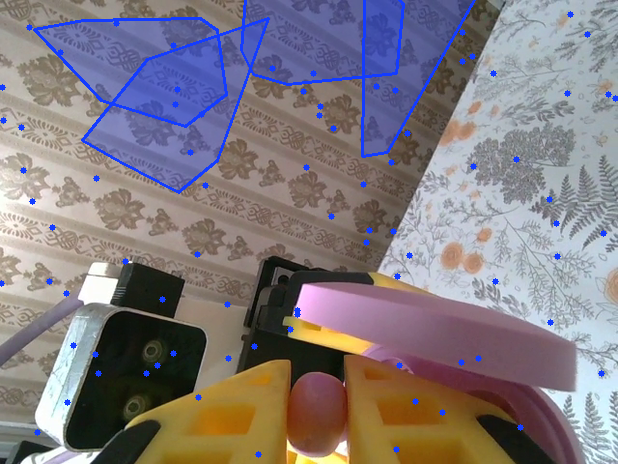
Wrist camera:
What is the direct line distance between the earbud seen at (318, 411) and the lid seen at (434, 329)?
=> roughly 0.03 m
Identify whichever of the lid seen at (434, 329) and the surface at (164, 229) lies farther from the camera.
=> the surface at (164, 229)
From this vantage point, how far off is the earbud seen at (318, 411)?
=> roughly 0.08 m
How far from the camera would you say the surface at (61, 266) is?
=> roughly 0.58 m
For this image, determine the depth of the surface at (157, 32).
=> roughly 0.53 m
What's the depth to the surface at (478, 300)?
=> roughly 0.47 m
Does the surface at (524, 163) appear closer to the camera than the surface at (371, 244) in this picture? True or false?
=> true
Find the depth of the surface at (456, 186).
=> roughly 0.57 m
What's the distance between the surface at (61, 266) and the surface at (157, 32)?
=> roughly 0.38 m
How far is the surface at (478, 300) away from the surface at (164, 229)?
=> roughly 0.48 m
